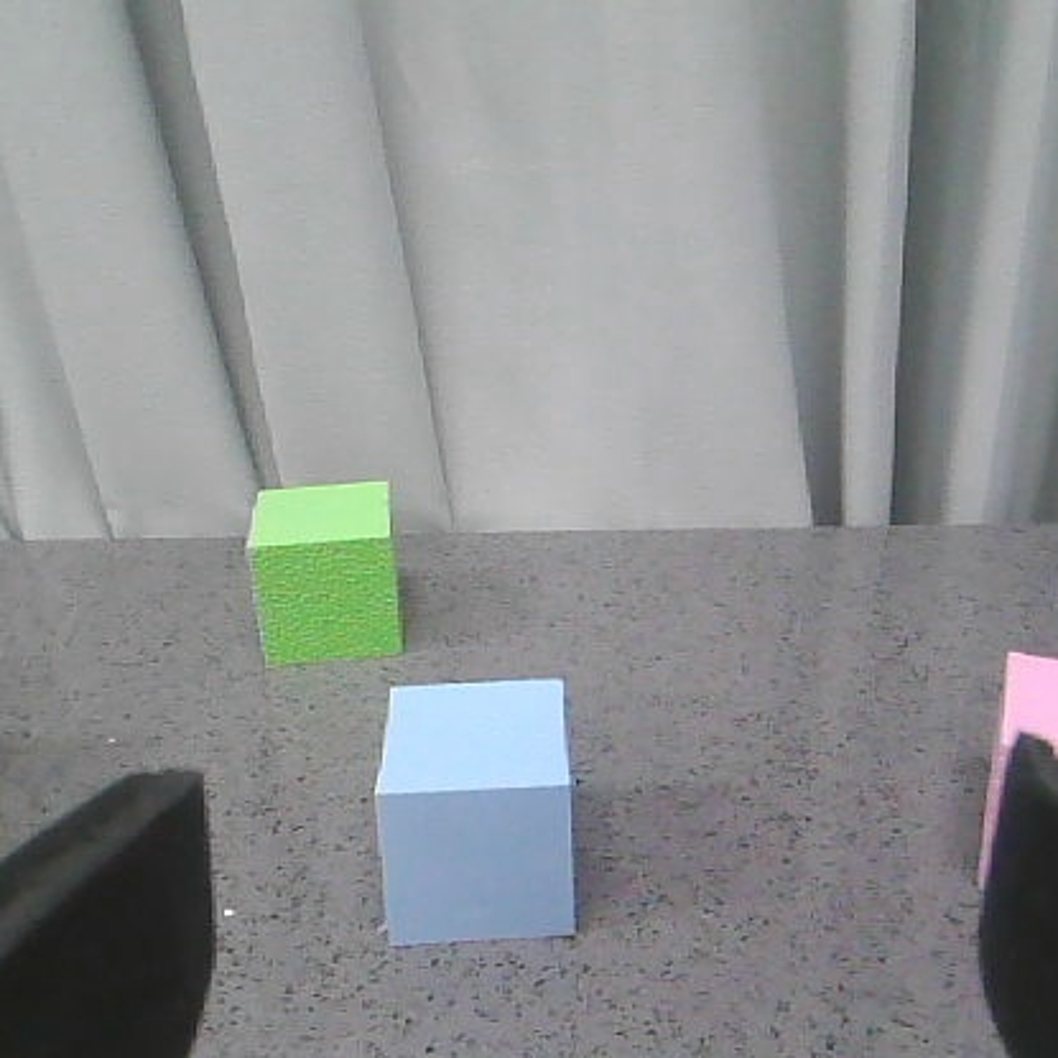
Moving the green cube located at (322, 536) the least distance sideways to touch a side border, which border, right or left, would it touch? left
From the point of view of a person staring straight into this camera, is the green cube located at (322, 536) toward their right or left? right
